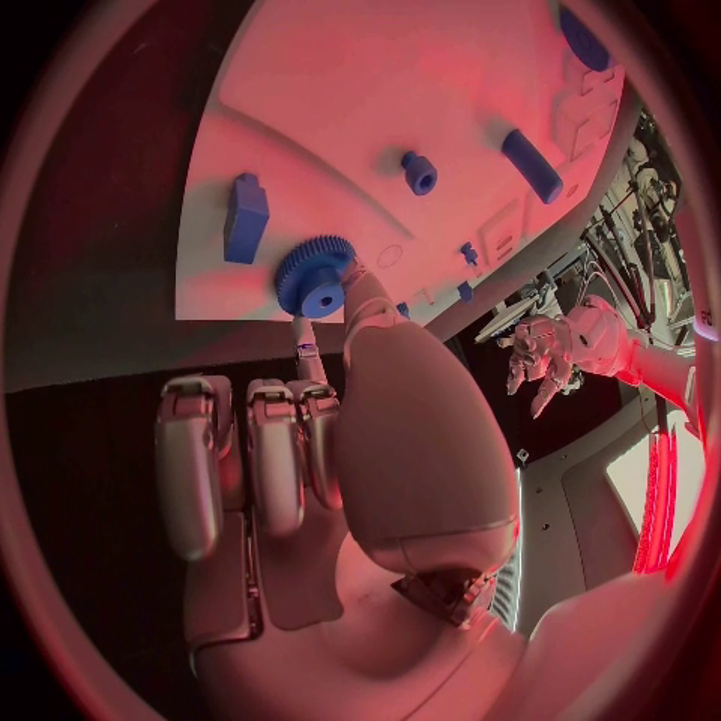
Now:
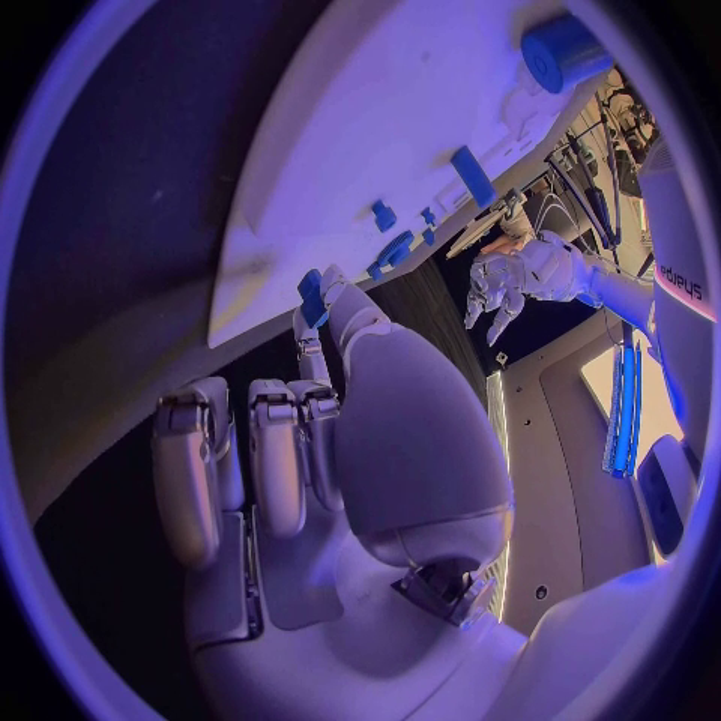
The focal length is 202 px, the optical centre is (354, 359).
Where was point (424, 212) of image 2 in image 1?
[464, 248]
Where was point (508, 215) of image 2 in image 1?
[540, 303]
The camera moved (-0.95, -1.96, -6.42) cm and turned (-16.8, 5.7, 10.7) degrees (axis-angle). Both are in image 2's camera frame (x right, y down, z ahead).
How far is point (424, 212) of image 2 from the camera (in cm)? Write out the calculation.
Same point in image 1: (464, 248)
Lens distortion: too large to triangulate
Depth by eye ≈ 21.4 cm
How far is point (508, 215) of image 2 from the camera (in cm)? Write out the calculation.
Same point in image 1: (540, 303)
Lens distortion: too large to triangulate
Depth by eye ≈ 109.9 cm
